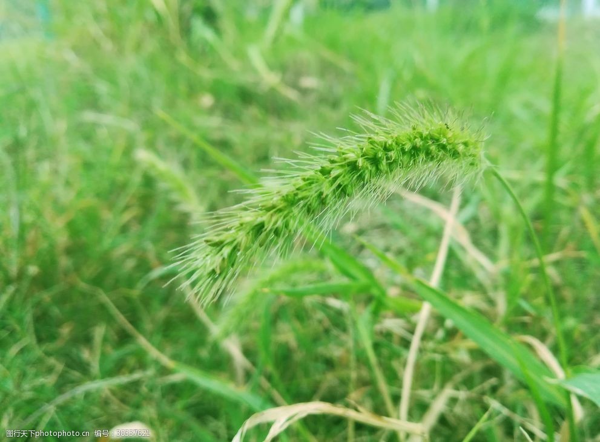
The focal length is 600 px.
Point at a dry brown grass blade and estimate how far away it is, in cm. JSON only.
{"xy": [456, 227], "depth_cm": 20.9}
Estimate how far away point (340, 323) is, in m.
0.20
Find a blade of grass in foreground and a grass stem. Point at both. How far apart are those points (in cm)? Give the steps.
Blade of grass in foreground: pixel (482, 334), depth ≈ 14.6 cm
Grass stem: pixel (426, 309), depth ≈ 17.3 cm
Offset across the image ≈ 0.8 cm
Depth offset = 17.3 - 14.6 = 2.7 cm
Distance = √(offset across the image² + depth offset²) = √(0.8² + 2.7²) = 2.8 cm
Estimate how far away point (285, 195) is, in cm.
12.0
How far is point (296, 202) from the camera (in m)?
0.12
